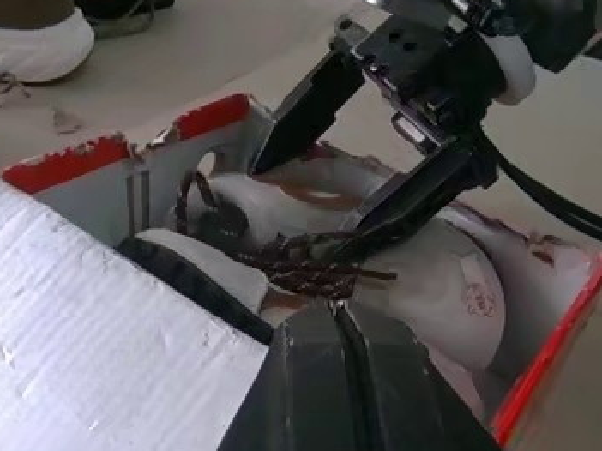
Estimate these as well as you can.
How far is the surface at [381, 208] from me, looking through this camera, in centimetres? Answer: That's 27.2 centimetres.
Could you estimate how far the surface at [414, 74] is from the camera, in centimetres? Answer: I'd estimate 27.0 centimetres.
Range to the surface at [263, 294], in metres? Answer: Its depth is about 0.236 metres.
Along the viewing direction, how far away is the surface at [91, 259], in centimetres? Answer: The depth is 18.9 centimetres.
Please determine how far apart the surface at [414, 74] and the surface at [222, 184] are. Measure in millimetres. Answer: About 92 millimetres apart.
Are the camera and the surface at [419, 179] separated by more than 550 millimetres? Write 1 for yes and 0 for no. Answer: 0
